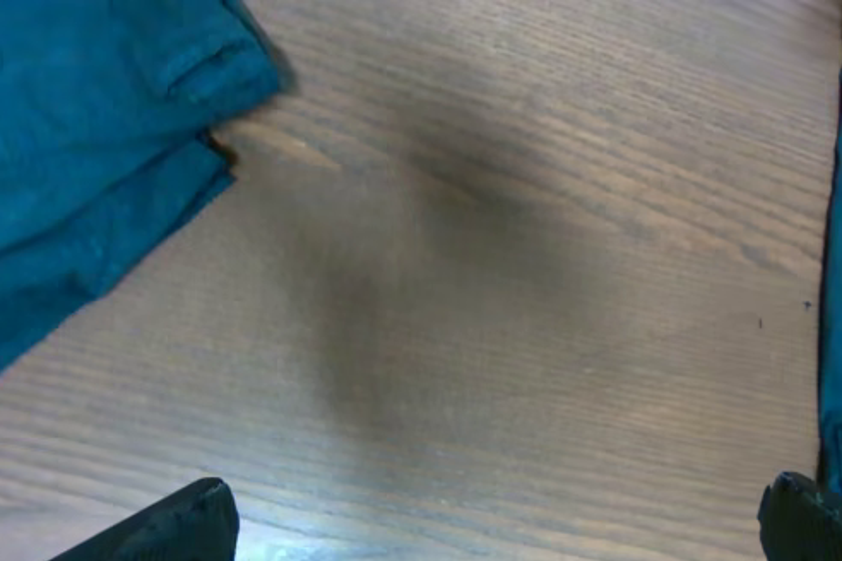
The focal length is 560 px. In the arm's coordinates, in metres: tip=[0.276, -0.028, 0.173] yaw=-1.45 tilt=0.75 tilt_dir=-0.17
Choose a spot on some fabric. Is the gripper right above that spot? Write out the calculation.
Fabric: pixel (94, 84)
Where the gripper would land: (399, 470)
Error right in the image ≈ -0.139 m
Error up in the image ≈ 0.157 m
Image right, in the arm's axes = (cos(yaw), sin(yaw)) = (cos(-1.45), sin(-1.45)) = (0.121, -0.993)
Image up, in the arm's axes = (-sin(yaw), cos(yaw)) = (0.993, 0.121)
Move = error right × image right + error up × image up = -0.139 × (0.121, -0.993) + 0.157 × (0.993, 0.121) = (0.139, 0.157) m
Goal = tip + move = (0.276, -0.028) + (0.139, 0.157) = (0.415, 0.129) m
Distance to move = √(0.139² + 0.157²) = 0.210 m
Lined up (within 0.02 m)? 0.210 ≥ 0.02, so no
